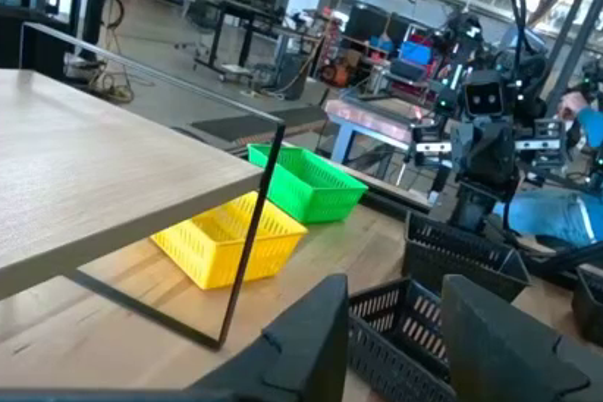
Input: How much do the fingers need to go left or right to get in line with the yellow basket at (x=201, y=242)? Use centimeters. No need to be exact. Number only. Count left as positive.
Output: +15
Input: How much more must the gripper move forward for its fingers to be level with the yellow basket at (x=201, y=242)? Use centimeters. No need to be exact. Number only.
Output: 28
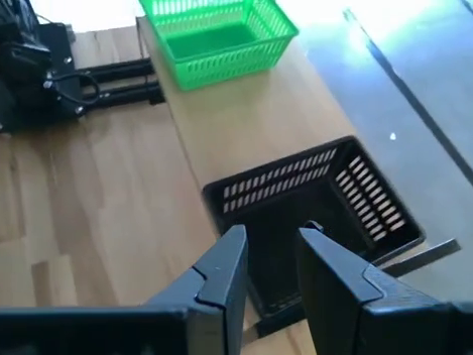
Input: How much do the fingers need to go left or right to get in line with the green basket at (x=224, y=38)? Use centimeters. No need to be exact. Number only. Count left as positive.
Output: +4
Input: How much more must the gripper move forward for its fingers to be level with the green basket at (x=224, y=38)? Use centimeters. No need to be exact. Number only.
Output: 38
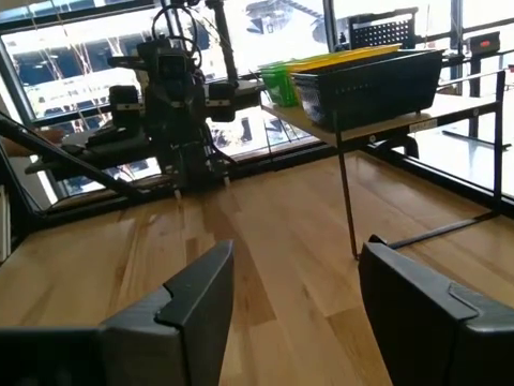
Input: How much do the fingers need to go left or right to get in line with the black basket at (x=357, y=92)? Use centimeters. No need to be exact. Number only. Use signs: + is left.
Output: -8
Input: How much more must the gripper move forward for its fingers to be level with the black basket at (x=357, y=92)? Use centimeters. No need to be exact. Number only.
Output: 28
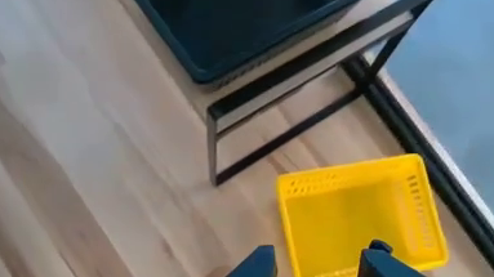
Input: How much do the fingers need to go left or right to get in line with the yellow basket at (x=352, y=204)? Use centimeters. No need to be exact. Number only. Count left as positive.
Output: -7
Input: How much more must the gripper move forward for its fingers to be level with the yellow basket at (x=352, y=204)? Use centimeters. No need to be exact. Number only.
Output: 32
